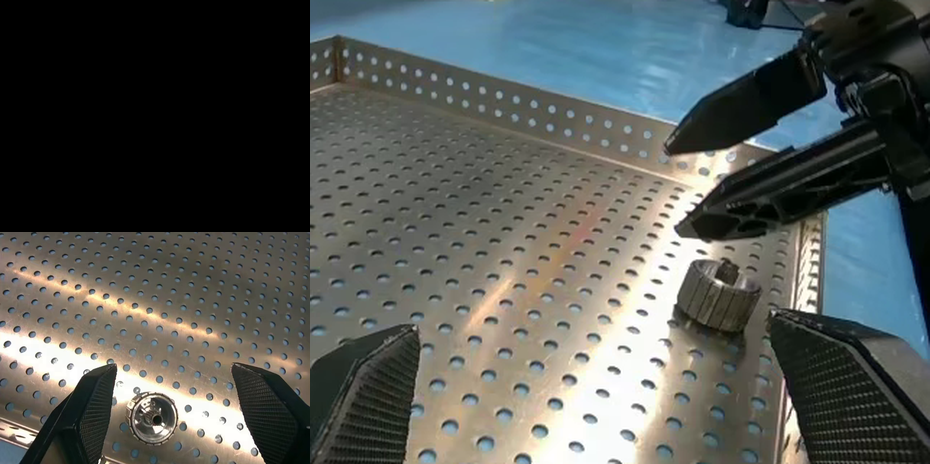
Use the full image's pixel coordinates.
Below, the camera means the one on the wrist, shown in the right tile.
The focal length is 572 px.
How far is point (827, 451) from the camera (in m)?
0.085
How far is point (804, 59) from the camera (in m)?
0.223
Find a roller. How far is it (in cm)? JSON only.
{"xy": [718, 295], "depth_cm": 24.3}
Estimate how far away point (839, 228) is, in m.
0.352
